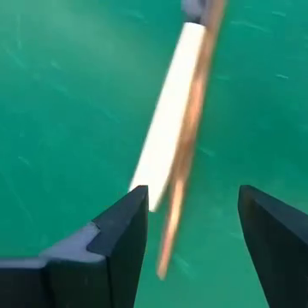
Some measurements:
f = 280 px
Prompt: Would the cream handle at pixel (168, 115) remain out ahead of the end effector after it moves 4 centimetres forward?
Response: Yes.

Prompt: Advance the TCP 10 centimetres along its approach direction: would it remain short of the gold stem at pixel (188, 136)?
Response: No.

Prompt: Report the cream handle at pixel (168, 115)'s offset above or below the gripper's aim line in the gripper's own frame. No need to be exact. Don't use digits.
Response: Up two centimetres.

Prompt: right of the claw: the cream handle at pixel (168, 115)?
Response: No.

